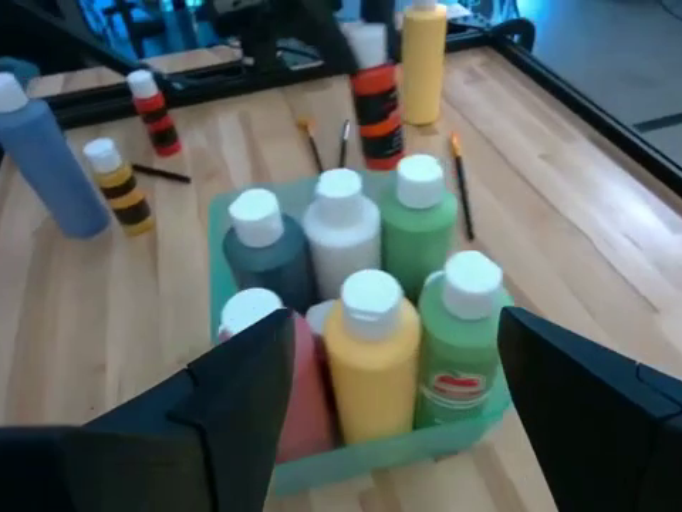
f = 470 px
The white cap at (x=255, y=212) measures 0.028 m across.
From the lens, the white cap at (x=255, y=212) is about 0.255 m away.
